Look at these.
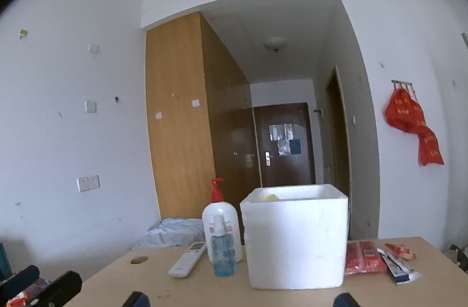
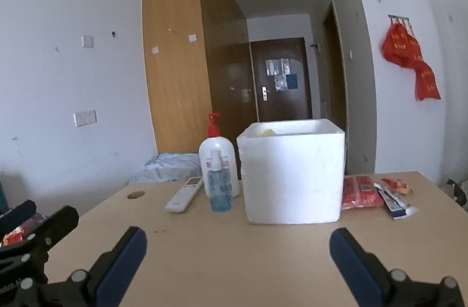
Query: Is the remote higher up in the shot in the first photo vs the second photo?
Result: no
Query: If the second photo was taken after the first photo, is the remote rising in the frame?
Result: yes
